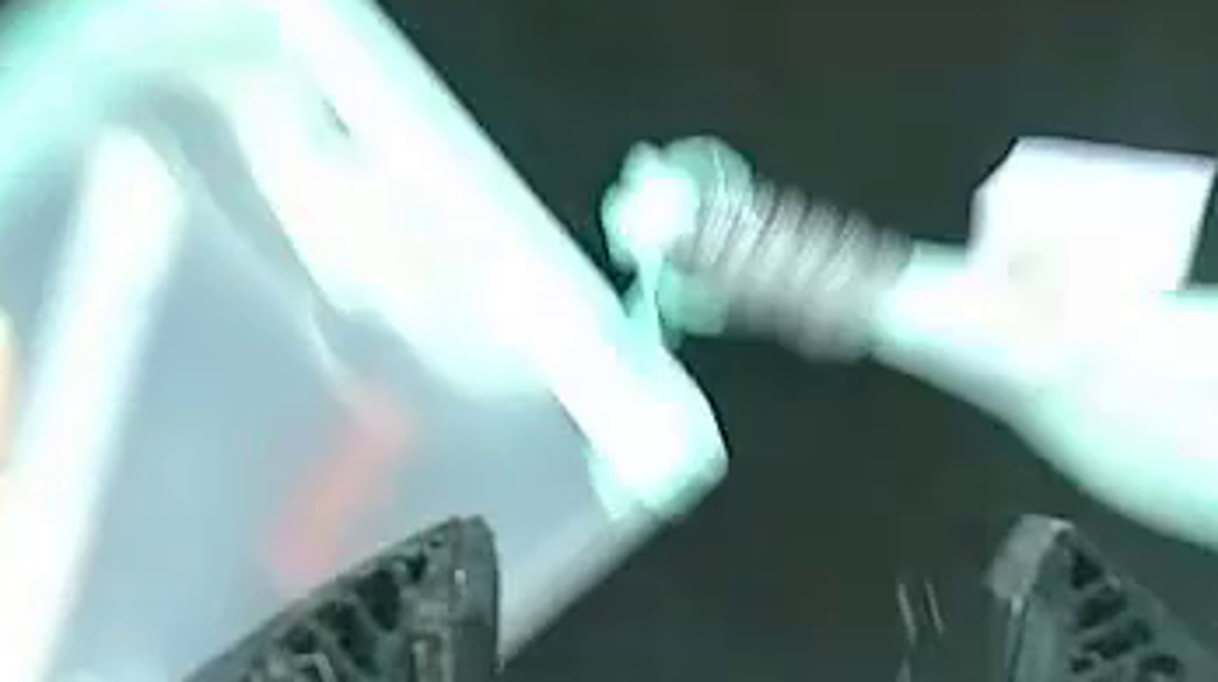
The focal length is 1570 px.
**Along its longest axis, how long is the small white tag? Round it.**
4 centimetres.

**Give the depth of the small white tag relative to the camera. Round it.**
27 centimetres.

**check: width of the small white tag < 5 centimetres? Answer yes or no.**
Yes.

